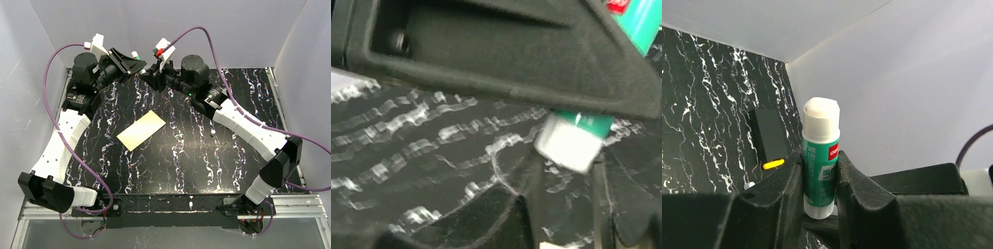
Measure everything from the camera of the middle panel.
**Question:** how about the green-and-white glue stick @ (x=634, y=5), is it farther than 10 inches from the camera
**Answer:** no

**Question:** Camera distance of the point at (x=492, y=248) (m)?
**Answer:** I'd say 0.063 metres.

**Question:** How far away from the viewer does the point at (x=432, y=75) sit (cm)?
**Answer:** I'd say 10.9 centimetres.

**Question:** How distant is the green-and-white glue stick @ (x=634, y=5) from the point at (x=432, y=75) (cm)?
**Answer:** Around 6.1 centimetres, point to point.

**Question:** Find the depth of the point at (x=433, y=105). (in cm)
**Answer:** Its depth is about 66.6 centimetres.

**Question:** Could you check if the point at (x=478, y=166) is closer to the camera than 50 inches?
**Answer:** yes

